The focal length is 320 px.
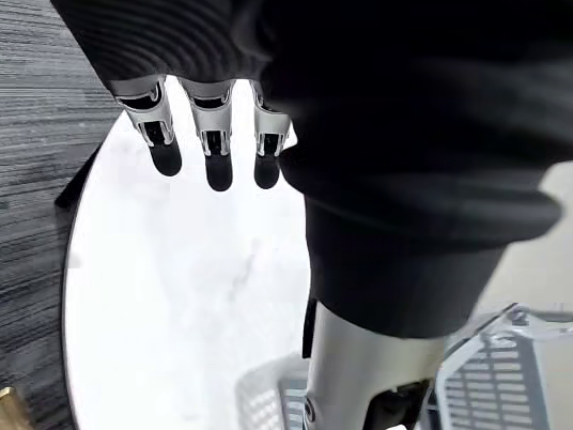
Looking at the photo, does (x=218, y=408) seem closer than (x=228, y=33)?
No

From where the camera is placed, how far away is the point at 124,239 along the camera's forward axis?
26.8cm

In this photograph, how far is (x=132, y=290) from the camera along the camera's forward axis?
264mm

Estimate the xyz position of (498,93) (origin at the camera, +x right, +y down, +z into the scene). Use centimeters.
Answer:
(3.0, -1.7, 4.7)

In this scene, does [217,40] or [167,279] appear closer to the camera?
[217,40]

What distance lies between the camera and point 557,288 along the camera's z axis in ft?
2.28

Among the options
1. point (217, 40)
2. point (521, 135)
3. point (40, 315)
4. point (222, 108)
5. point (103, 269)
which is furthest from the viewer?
point (40, 315)

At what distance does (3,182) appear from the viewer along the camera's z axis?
0.55 m

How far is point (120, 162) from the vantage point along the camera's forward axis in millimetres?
280

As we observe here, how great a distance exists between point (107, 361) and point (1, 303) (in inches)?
16.64

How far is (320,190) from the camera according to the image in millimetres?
62

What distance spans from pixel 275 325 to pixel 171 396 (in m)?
0.13

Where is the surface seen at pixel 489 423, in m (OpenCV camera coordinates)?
(0.311, 0.320, 0.490)

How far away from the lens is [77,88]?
0.68 meters

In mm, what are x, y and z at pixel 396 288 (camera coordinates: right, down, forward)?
(20, 14, 60)

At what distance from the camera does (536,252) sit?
2.309ft

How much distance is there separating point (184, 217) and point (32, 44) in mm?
614

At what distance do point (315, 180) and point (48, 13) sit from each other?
2.913 ft

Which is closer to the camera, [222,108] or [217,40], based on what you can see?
[217,40]

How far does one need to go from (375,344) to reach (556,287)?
2.792 feet

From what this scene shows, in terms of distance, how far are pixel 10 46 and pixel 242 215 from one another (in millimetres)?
616

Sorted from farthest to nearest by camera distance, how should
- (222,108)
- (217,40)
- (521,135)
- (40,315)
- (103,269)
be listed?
(40,315)
(103,269)
(222,108)
(217,40)
(521,135)

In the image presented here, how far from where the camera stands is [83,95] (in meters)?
0.68
